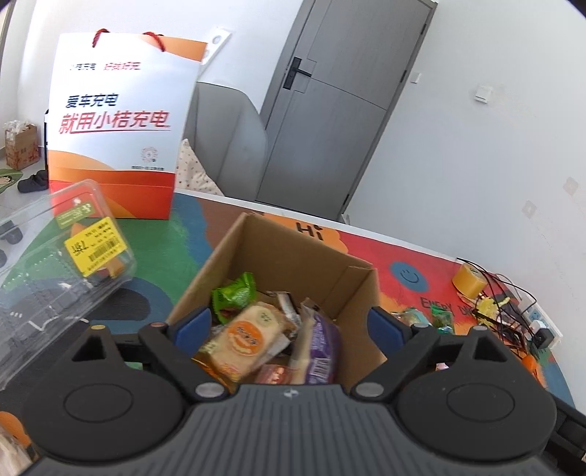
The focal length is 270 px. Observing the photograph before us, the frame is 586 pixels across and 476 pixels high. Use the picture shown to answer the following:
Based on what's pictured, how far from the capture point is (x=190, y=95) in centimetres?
29.2

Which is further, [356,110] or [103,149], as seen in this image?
[356,110]

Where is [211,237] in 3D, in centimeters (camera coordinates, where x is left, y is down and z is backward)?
(11.9, -1.3, -40.3)

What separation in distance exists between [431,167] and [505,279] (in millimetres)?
769

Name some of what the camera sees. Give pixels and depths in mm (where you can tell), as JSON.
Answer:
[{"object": "clear plastic clamshell", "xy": [62, 264]}, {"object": "purple wrapper", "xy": [322, 351], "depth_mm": 241}, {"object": "orange-labelled cracker pack", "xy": [245, 340], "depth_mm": 204}, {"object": "cardboard box", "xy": [289, 289], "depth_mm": 323}]

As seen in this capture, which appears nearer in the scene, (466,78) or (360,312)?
(360,312)

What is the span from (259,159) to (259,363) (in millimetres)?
795

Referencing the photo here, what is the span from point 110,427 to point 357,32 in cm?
205.9

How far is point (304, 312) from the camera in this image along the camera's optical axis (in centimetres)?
27.8

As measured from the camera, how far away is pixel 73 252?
0.20 m

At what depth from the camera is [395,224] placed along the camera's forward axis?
152.6 cm

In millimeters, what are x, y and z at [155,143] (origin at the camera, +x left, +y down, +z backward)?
(179, -137, -314)

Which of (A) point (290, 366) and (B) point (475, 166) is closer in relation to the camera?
(A) point (290, 366)

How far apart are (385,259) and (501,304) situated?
300 mm

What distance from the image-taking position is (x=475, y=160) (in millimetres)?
975

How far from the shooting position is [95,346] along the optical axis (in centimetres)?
7.6

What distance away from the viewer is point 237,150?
2.883ft

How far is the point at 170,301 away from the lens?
11.24 inches
